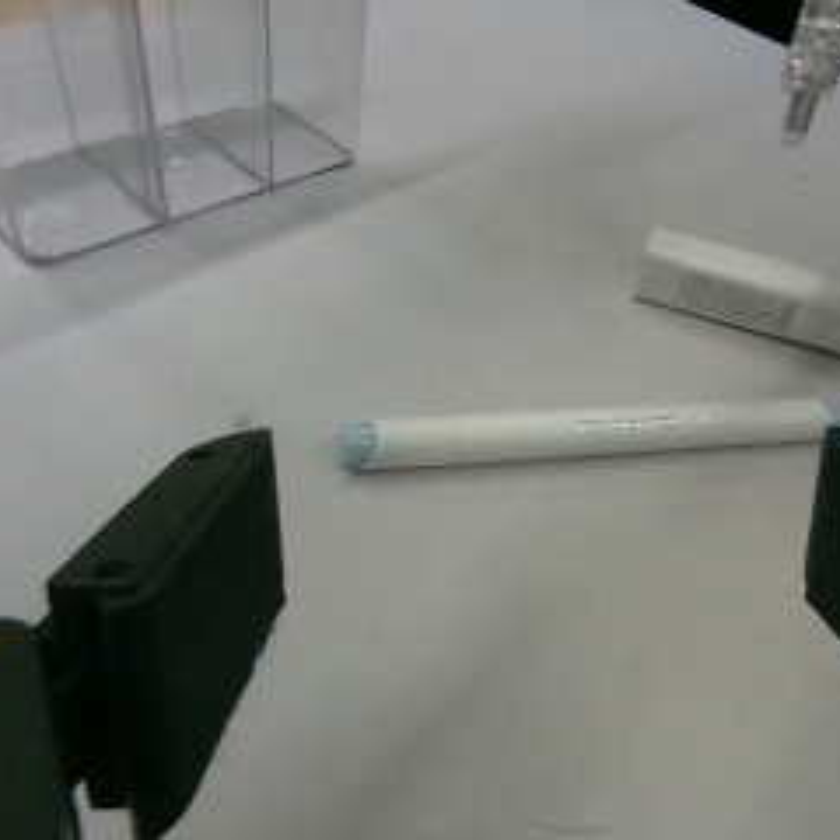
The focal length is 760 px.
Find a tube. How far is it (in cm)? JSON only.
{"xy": [771, 299], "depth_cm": 24.9}
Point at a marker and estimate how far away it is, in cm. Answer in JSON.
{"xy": [586, 432], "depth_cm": 20.4}
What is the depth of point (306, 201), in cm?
27.4
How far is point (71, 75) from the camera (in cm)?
19.8
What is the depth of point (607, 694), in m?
0.16
